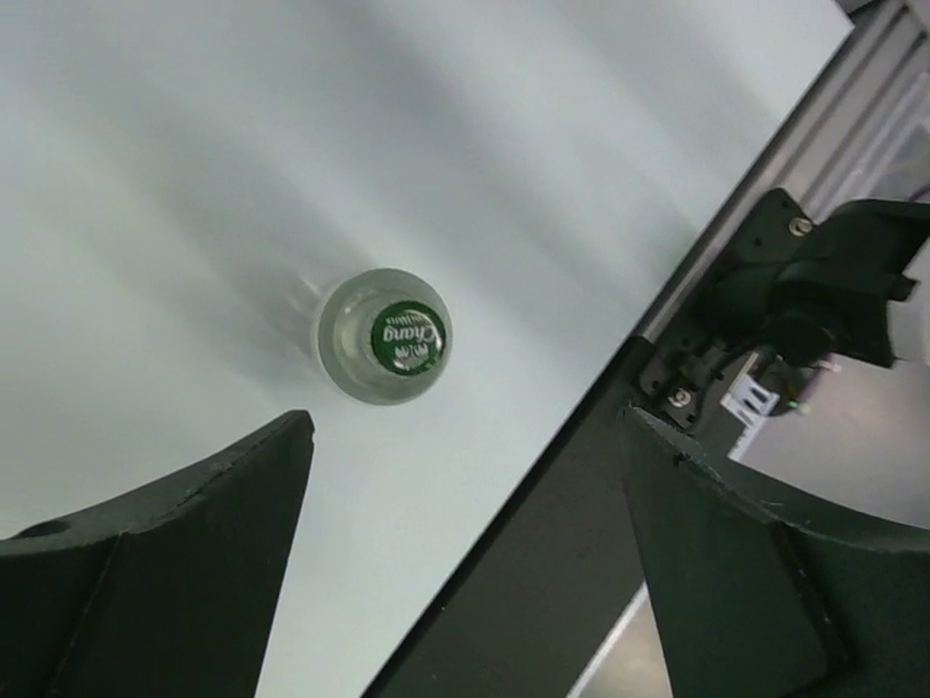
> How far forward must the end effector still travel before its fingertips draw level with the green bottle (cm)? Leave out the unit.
4.9
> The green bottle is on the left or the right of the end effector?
left
